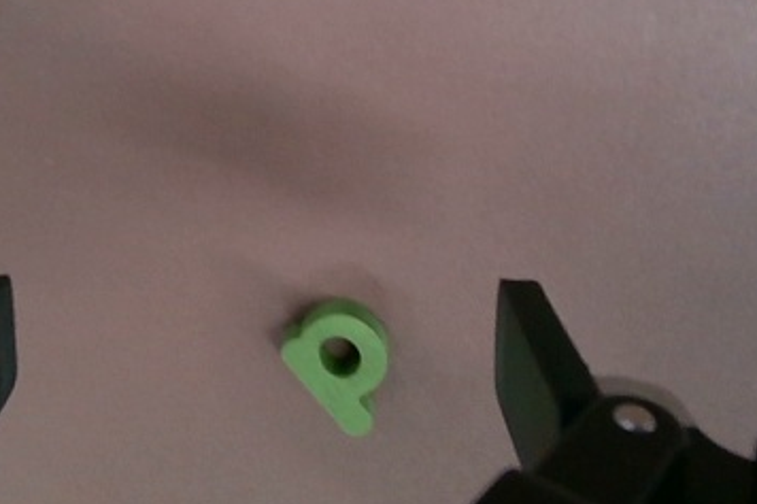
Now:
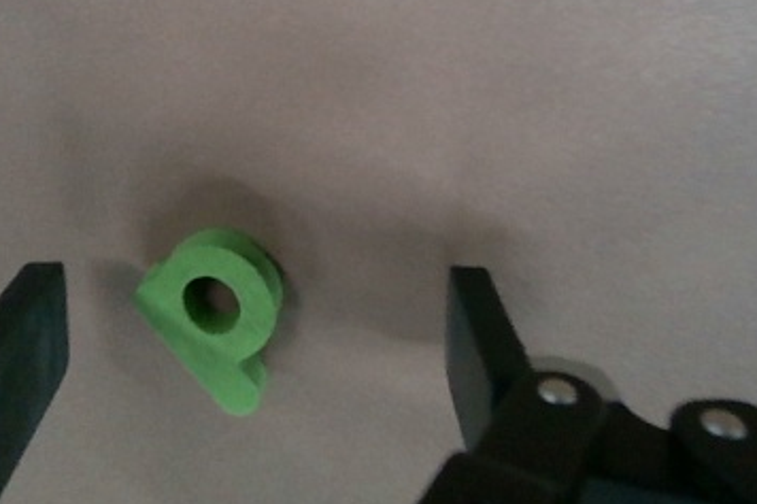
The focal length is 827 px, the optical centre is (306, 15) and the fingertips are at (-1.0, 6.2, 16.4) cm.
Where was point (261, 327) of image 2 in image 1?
[376, 371]
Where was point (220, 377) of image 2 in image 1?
[343, 409]
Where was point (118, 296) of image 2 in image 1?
[264, 350]
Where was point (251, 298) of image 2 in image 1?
[370, 351]
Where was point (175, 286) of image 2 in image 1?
[312, 344]
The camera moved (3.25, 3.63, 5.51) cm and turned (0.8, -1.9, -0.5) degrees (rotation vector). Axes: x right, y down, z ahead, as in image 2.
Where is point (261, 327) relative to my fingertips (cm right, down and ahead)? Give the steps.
Same point in image 1: (376, 371)
Lens distortion: small
With the camera's turn undone = (376, 371) rotated by (-0.8, 1.9, 0.5) degrees = (401, 387)
Parallax in x = 401 − 261 = 140 px
Pixels from centre = 401 − 306 = 95 px
Depth = (focal length × move right − pixels from centre × move ahead) / parallax = (827 × 3.25 − 95 × 5.51) / 140 = (2687.75 − 523.45) / 140 = 2164.3 / 140 = 15.5 cm
Right of the camera = (x − centre x) × depth / focal length = (261 − 306) × 15.5 / 827 = -0.8 cm
Down from the camera = (y − centre y) × depth / focal length = (327 − 15) × 15.5 / 827 = 5.8 cm
Offset = (right, down, depth) − fingertips = (-0.8, 5.8, 15.5) − (-1.0, 6.2, 16.4) = (0.2, -0.4, -0.9) cm
Would the fingertips close on that exact spot? yes
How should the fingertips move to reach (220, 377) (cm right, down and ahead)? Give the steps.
Same point in image 1: (343, 409)
Lens distortion: small
With the camera's turn undone = (343, 409) rotated by (-0.8, 1.9, 0.5) degrees = (367, 424)
Parallax in x = 367 − 220 = 147 px
Pixels from centre = 367 − 306 = 61 px
Depth = (focal length × move right − pixels from centre × move ahead) / parallax = (827 × 3.25 − 61 × 5.51) / 147 = (2687.75 − 336.11) / 147 = 2351.64 / 147 = 16.0 cm
Right of the camera = (x − centre x) × depth / focal length = (220 − 306) × 16.0 / 827 = -1.7 cm
Down from the camera = (y − centre y) × depth / focal length = (377 − 15) × 16.0 / 827 = 7.0 cm
Offset = (right, down, depth) − fingertips = (-1.7, 7.0, 16.0) − (-1.0, 6.2, 16.4) = (-0.7, 0.8, -0.4) cm
Would the fingertips close on that exact spot? yes
